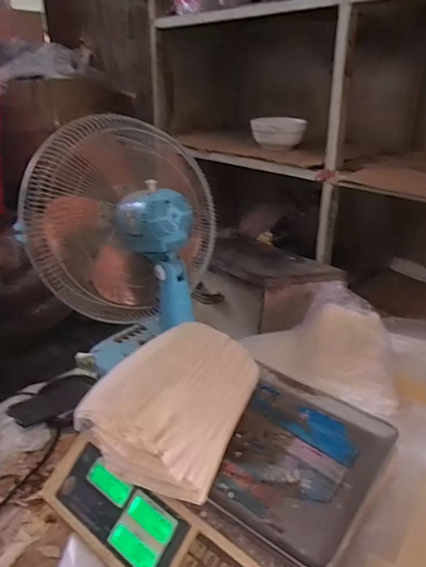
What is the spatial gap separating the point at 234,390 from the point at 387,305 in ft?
3.104

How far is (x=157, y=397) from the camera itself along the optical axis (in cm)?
49.0

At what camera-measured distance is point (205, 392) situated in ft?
1.733

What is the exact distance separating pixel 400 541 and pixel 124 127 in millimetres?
819

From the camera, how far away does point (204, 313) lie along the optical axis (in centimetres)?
115.2

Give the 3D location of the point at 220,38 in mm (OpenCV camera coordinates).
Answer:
(26, -813, 1463)

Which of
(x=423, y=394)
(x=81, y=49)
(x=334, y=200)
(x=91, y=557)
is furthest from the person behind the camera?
(x=81, y=49)

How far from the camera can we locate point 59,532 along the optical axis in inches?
24.66

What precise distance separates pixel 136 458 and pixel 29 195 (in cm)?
56.8

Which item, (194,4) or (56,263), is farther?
(194,4)

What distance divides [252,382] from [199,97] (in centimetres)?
125.2

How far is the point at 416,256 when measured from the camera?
132.4 centimetres

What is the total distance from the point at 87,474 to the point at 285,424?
25.4 centimetres

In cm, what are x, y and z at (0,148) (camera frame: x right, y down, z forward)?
(-85.3, -54.5, 177.2)

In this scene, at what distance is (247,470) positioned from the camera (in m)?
0.502

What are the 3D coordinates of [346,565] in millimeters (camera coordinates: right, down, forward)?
(144, 304, 475)

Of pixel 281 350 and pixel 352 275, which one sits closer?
pixel 281 350

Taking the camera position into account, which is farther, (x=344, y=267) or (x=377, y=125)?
(x=344, y=267)

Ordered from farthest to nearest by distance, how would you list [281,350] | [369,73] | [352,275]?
1. [352,275]
2. [369,73]
3. [281,350]

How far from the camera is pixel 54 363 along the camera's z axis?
1844mm

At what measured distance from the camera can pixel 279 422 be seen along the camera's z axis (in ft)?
1.875

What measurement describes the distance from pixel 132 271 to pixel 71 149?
0.264 m

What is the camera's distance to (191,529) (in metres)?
0.469
